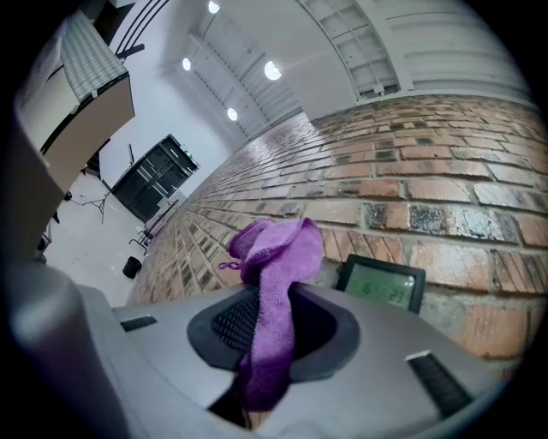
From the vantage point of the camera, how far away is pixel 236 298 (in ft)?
0.23

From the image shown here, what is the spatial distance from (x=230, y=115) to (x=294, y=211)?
6657 mm

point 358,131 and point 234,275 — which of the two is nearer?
point 234,275

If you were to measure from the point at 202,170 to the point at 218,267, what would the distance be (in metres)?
5.93

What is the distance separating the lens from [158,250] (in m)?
1.15

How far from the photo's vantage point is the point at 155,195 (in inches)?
153.65

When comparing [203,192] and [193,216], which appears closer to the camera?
[193,216]

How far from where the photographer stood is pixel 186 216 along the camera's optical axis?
1244mm

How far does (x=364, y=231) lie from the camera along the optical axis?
160 mm

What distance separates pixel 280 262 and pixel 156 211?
594.5cm

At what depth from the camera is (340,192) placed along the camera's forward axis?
0.24m

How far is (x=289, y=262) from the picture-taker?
0.10 m

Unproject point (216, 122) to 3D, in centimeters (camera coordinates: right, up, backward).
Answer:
(-262.8, 434.8, -483.3)

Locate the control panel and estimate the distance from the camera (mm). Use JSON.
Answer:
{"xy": [380, 285], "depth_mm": 99}

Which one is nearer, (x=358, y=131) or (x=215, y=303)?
(x=215, y=303)

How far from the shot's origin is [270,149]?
0.95 m

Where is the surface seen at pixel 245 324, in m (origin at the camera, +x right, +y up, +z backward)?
(-0.020, -0.074, -0.073)

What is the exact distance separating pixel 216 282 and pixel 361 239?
301 millimetres
